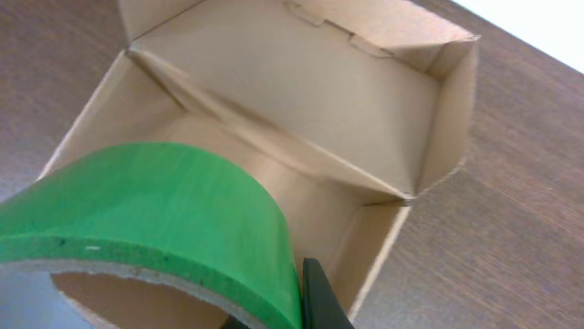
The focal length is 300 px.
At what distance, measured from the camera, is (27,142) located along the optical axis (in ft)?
0.88

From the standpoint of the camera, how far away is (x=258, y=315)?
0.199 feet

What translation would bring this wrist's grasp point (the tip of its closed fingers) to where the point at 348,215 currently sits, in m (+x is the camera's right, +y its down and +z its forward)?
(0.053, 0.011, 0.170)

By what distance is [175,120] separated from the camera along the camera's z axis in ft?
0.90

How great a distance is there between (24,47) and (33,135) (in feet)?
0.29

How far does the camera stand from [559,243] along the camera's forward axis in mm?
262

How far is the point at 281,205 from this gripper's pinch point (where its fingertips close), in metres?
0.17

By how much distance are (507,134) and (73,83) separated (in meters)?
0.41

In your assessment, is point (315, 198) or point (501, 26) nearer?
point (315, 198)

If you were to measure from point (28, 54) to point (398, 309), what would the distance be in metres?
0.41

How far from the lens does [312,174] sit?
10.23 inches

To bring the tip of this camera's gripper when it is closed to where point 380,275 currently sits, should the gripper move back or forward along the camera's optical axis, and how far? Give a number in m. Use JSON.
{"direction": "forward", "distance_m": 0.162}

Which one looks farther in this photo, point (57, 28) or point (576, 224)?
point (57, 28)

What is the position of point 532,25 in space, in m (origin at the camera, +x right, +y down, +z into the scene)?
(0.230, -0.131, 0.278)

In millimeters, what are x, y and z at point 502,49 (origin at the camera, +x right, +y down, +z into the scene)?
(211, -113, 290)

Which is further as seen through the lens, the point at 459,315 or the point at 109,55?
the point at 109,55

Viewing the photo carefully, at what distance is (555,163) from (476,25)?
152mm

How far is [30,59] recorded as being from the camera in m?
0.28

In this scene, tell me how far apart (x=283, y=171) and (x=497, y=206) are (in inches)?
7.76

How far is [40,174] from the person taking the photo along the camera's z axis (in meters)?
0.27

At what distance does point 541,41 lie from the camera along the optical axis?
0.933ft

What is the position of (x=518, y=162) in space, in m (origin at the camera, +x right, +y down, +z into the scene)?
(0.214, -0.001, 0.273)

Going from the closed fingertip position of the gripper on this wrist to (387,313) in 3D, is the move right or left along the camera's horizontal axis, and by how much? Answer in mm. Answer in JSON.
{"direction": "right", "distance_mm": 84}

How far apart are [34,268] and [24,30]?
0.35 meters

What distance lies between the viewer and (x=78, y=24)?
0.29m
